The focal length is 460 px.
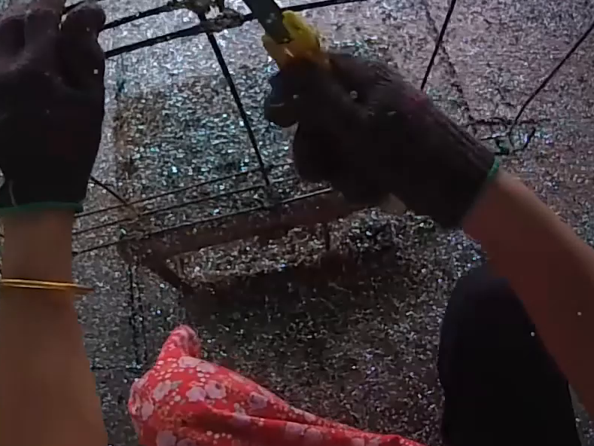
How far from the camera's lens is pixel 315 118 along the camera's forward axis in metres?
0.253

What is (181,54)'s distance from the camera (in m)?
1.102

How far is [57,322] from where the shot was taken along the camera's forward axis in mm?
244

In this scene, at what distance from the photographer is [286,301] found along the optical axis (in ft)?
2.769

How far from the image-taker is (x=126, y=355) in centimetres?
83.1

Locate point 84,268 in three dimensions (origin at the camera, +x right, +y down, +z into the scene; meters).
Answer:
(-0.456, 0.097, 0.920)

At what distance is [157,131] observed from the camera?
71.2 centimetres

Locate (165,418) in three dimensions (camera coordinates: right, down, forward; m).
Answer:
(-0.116, 0.180, 0.385)

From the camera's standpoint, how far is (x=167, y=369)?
1.389 feet

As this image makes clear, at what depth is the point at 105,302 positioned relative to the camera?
887mm

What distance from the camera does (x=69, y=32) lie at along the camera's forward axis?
0.244m
